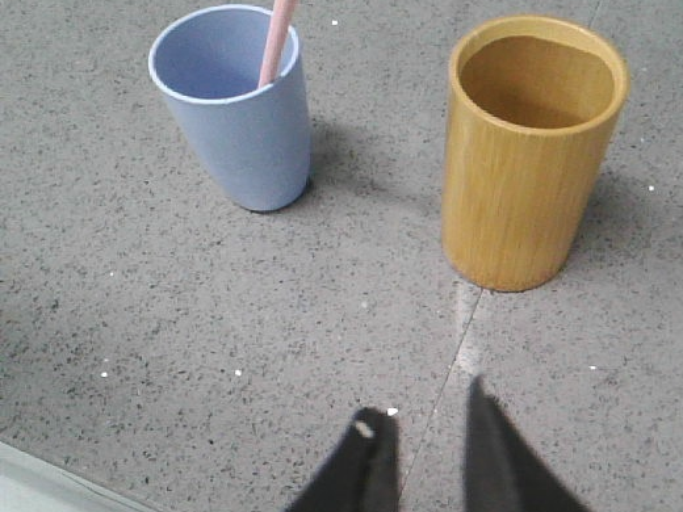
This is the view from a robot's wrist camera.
Ignore everything else; how wide is the blue cup near (246, 131)? A rough figure will do.
3 inches
would the bamboo holder near (539, 83) be more than 1 inch across
Yes
Please, the length of the bamboo holder near (539, 83)? A rough figure will do.
6 inches
What's the camera depth reading for the bamboo holder near (539, 83)? A rough figure will do.
13 inches
